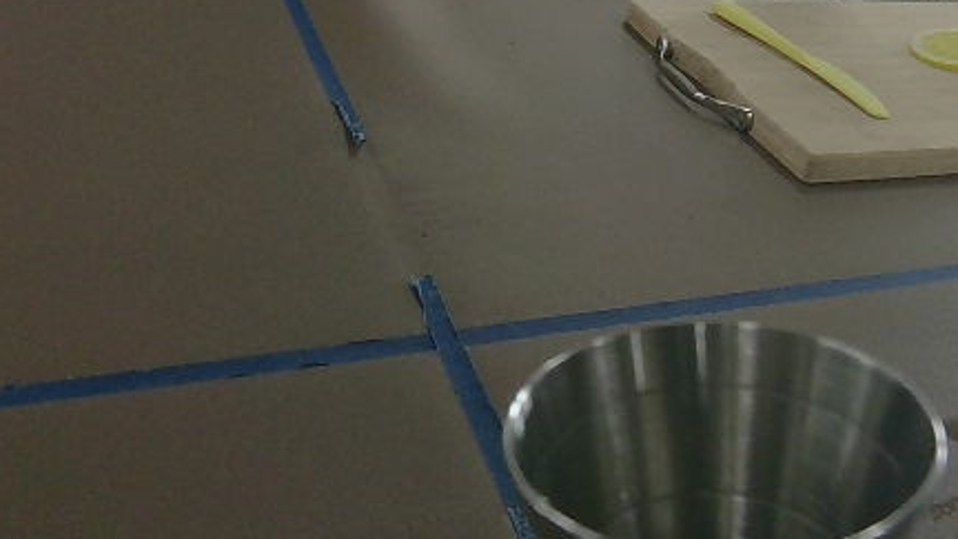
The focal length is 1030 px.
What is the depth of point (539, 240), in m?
0.444
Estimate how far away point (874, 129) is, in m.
0.563
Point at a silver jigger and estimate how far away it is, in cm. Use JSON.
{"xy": [724, 480], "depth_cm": 19.8}
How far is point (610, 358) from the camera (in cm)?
19.7
